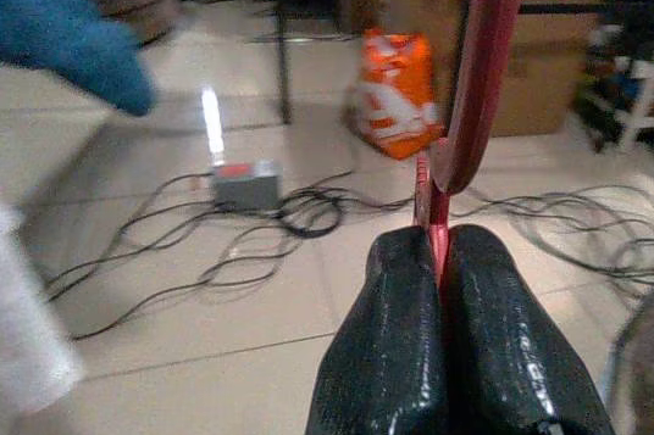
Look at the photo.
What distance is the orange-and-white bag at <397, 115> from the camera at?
128.6 centimeters
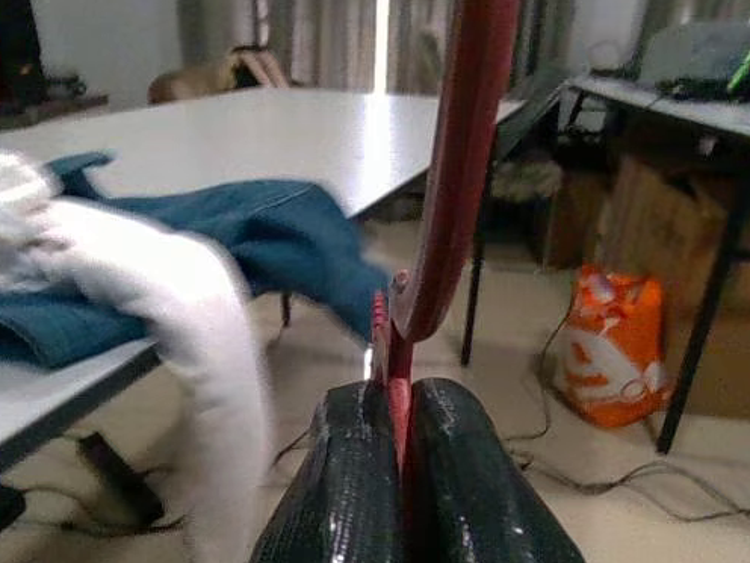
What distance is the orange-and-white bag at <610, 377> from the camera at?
128.2 centimeters
